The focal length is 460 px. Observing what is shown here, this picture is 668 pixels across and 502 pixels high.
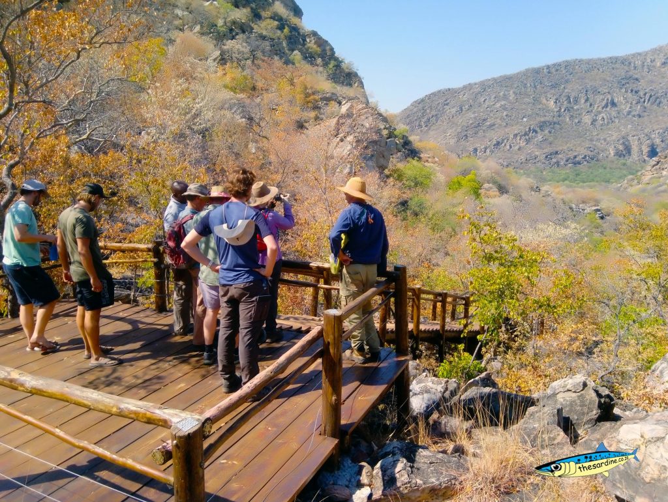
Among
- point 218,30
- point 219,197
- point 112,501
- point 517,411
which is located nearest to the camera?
point 112,501

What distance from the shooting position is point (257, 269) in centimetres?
345

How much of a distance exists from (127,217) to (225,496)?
1490cm

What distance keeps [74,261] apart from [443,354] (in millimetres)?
8133

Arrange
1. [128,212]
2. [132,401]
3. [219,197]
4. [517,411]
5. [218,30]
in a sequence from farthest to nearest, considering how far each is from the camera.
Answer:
[218,30], [128,212], [517,411], [219,197], [132,401]

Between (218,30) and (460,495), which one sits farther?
(218,30)

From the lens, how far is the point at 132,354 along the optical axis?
181 inches

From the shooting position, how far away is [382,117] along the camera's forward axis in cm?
3962

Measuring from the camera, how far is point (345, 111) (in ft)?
108

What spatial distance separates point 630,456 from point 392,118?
1949 inches

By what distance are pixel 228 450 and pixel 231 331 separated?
0.88 metres

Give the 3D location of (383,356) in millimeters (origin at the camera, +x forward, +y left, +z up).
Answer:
(4672, -502, -1073)

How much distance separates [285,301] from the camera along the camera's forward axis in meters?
14.6

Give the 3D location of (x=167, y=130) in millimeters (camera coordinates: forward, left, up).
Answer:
(22281, 8097, 5878)

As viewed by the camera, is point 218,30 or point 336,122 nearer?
point 336,122

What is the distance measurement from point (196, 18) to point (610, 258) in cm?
3937

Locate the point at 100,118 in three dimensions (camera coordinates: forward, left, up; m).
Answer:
(18.67, 9.49, 5.40)

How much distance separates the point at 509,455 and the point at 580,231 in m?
37.1

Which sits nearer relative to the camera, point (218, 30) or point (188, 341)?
point (188, 341)

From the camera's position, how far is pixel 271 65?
42.0m

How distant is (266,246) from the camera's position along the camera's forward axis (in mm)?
3529

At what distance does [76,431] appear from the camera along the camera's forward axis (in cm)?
326

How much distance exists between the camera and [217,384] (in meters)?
3.99
